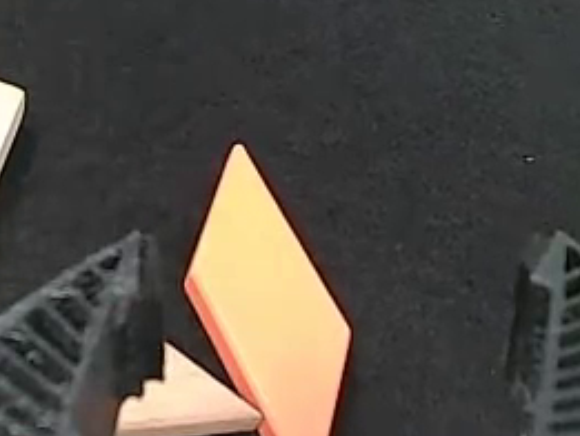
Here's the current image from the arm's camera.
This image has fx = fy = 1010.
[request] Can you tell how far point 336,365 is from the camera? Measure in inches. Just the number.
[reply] 7.7
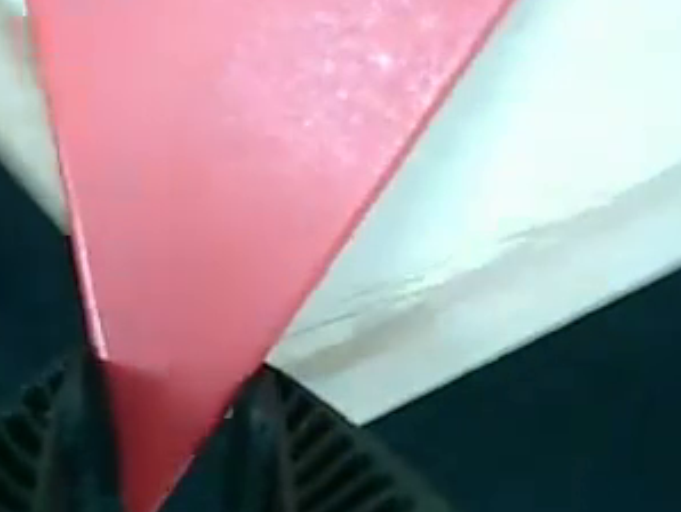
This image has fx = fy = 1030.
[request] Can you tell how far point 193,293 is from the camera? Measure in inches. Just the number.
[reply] 5.2
